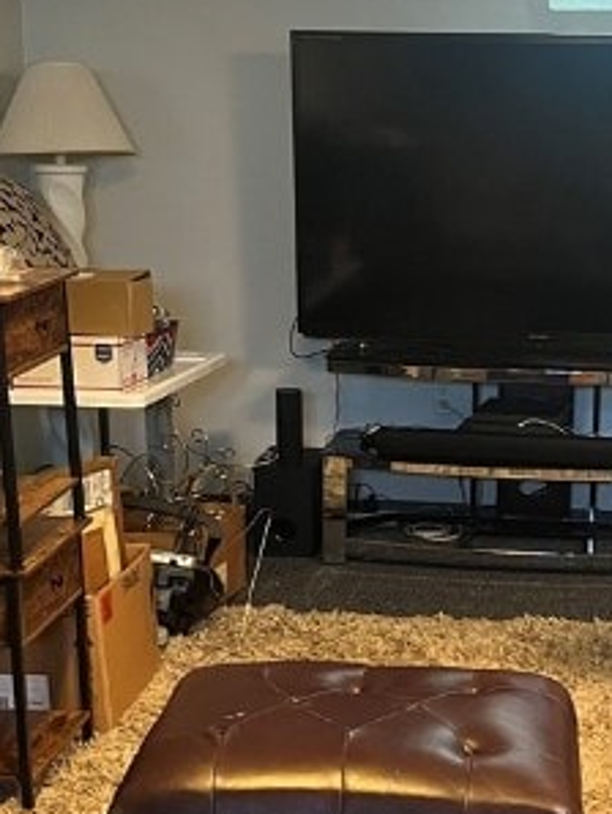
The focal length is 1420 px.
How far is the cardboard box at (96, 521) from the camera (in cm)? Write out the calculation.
Opposite edges: (85, 465), (95, 592)
Actual size ≈ 29.5 cm
Apparent size = sqrt((95 - 85)^2 + (592 - 465)^2) = 127 px
Distance from the camera = focal length * actual size / apparent size = 1420 * 29.5 / 127 = 329.8 cm
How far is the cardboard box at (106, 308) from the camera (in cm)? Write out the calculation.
Opposite edges: (68, 304), (154, 304)
Actual size ≈ 23.1 cm
Apparent size = 154 - 68 = 86 px
Distance from the camera = focal length * actual size / apparent size = 1420 * 23.1 / 86 = 381.4 cm
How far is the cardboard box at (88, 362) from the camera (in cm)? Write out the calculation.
Opposite edges: (17, 378), (147, 378)
Actual size ≈ 34.6 cm
Apparent size = 147 - 17 = 130 px
Distance from the camera = focal length * actual size / apparent size = 1420 * 34.6 / 130 = 377.9 cm
